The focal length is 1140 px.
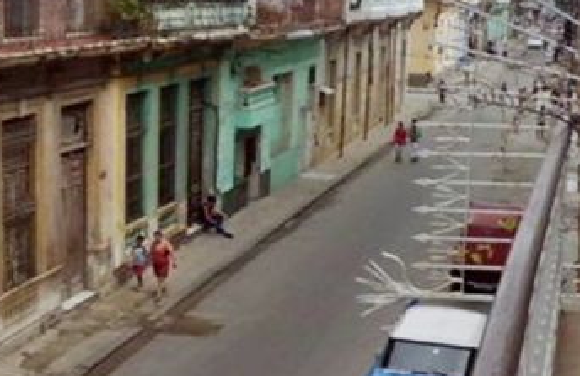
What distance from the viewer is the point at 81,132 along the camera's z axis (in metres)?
18.6

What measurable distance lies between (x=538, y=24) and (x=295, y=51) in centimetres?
1828

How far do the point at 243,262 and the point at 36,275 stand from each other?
576 cm

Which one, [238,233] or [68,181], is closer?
[68,181]

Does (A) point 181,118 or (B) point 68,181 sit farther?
(A) point 181,118

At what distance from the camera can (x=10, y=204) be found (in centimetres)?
1648

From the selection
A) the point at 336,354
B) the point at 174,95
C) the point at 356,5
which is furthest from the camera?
the point at 356,5

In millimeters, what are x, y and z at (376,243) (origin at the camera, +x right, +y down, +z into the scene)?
(1794, 1146, 23548)

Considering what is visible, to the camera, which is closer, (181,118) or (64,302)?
(64,302)

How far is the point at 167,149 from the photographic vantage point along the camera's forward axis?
22.3 m

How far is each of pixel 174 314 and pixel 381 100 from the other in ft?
81.4

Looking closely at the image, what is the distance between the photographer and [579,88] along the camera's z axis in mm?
8488

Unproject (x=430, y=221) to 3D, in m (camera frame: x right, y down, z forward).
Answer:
(3.15, 0.76, 25.42)

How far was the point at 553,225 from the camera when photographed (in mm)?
4616

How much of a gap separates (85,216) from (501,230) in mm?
6745

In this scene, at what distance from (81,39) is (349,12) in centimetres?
1697

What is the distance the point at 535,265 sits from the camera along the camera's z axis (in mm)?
2588

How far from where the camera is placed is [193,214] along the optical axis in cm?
2387

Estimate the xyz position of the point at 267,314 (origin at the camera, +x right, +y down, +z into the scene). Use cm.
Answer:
(-35, 203, 1861)

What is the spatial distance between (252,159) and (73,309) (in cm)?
997

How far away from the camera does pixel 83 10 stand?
17.7m

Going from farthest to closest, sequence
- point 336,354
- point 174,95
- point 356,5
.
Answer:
point 356,5, point 174,95, point 336,354

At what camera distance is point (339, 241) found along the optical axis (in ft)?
78.3
